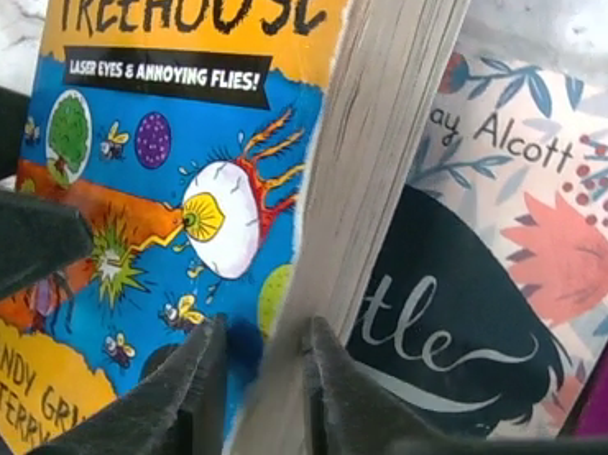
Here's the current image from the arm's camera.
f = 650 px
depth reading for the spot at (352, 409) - 90 millimetres
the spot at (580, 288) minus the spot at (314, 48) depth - 24 millimetres
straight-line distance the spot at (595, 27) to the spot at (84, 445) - 176 millimetres
